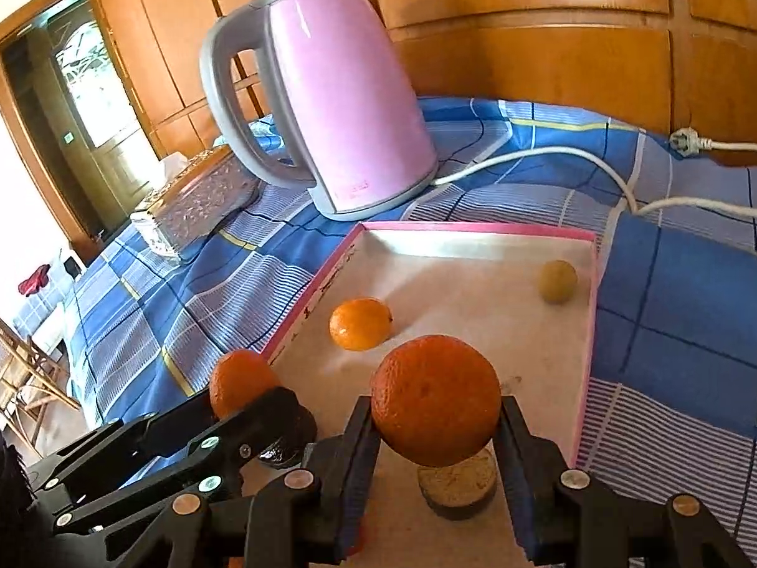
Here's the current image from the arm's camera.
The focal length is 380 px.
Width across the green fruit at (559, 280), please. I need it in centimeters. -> 2.5
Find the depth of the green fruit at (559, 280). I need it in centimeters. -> 23.0
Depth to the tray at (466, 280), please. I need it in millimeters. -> 273
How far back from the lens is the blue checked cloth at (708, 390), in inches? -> 7.0
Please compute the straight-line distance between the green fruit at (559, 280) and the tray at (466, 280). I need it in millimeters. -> 70
